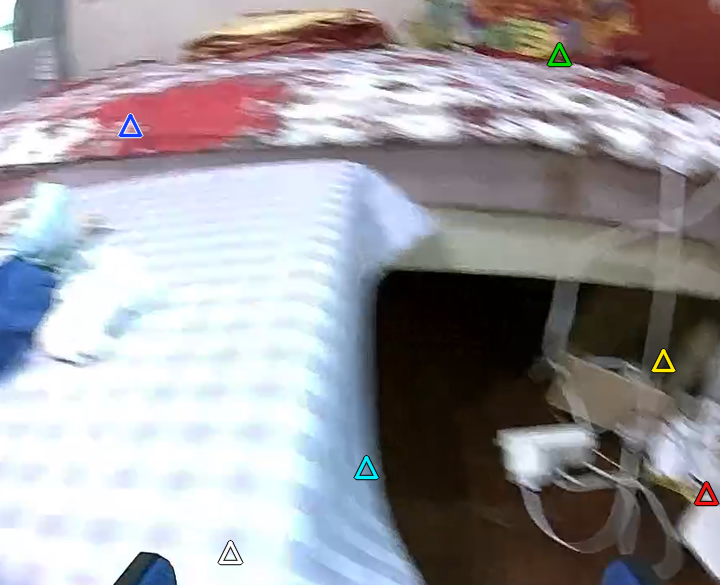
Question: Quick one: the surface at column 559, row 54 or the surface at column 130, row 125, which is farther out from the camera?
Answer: the surface at column 559, row 54

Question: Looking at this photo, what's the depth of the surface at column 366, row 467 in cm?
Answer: 32.4 cm

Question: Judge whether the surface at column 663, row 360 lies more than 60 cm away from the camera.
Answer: yes

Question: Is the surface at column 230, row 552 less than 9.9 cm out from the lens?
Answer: no

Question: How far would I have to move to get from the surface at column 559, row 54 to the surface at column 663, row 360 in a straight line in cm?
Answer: 83.2 cm

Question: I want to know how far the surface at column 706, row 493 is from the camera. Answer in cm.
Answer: 61.2 cm

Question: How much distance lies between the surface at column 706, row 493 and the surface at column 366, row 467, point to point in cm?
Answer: 62.9 cm

